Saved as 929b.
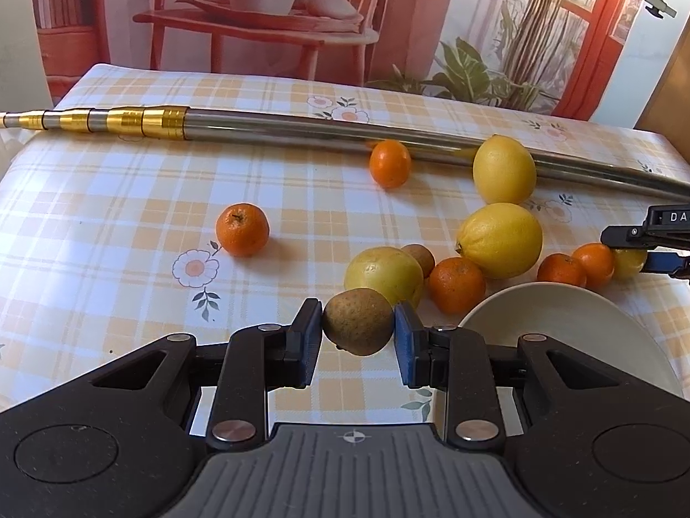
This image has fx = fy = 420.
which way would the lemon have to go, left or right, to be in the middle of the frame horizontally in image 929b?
left

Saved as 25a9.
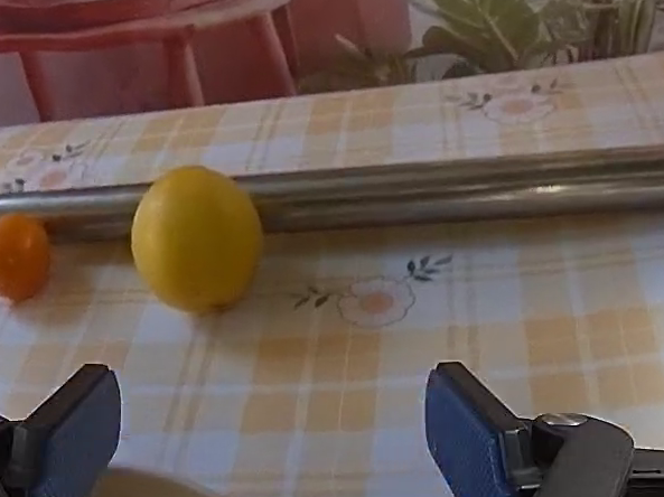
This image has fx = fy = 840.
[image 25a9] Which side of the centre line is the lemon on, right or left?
left

